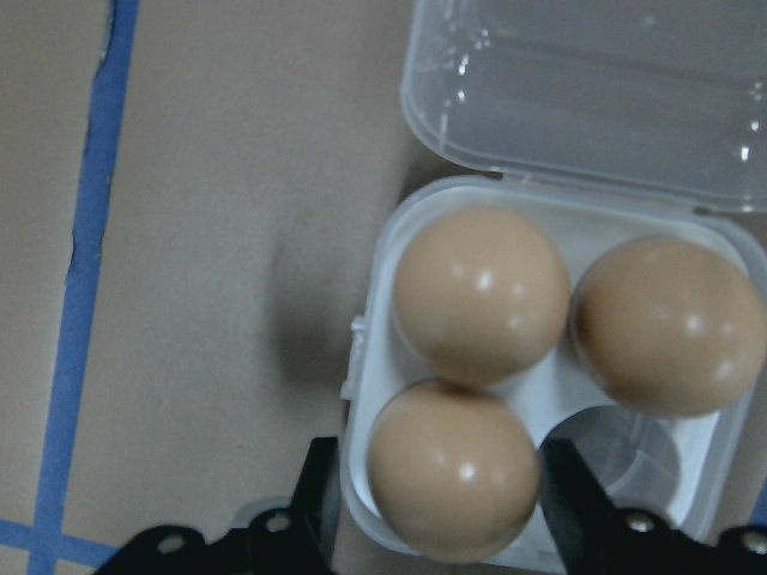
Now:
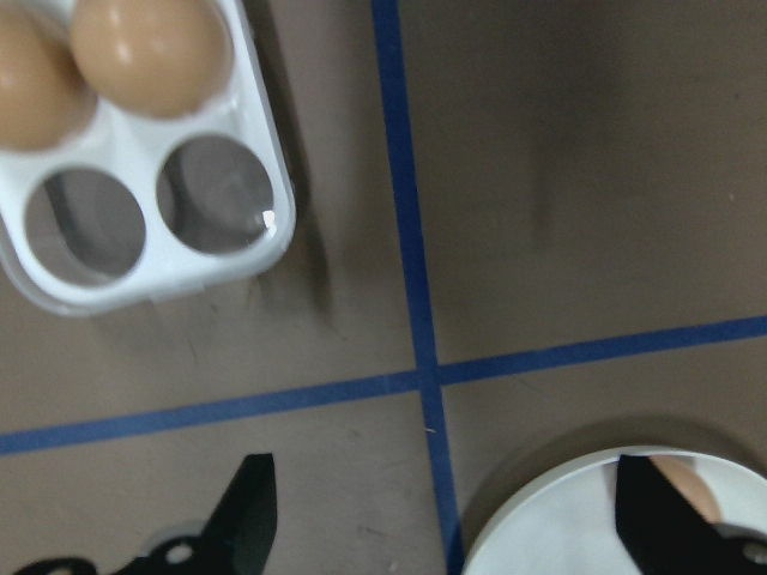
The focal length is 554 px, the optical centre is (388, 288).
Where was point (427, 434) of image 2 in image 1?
out of view
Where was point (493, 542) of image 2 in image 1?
out of view
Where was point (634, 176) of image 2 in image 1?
out of view
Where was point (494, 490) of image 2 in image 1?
out of view
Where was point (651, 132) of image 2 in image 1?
out of view
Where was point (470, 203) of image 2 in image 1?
out of view
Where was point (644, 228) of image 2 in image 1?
out of view
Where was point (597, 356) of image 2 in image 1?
out of view
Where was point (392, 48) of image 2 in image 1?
out of view
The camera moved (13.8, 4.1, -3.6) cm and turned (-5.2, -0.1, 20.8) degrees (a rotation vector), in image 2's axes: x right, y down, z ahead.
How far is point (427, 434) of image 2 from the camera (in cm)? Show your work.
Same point in image 1: out of view, so can't triangulate
Estimated depth ≈ 25.9 cm
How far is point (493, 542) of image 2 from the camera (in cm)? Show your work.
Same point in image 1: out of view, so can't triangulate
Estimated depth ≈ 26.8 cm
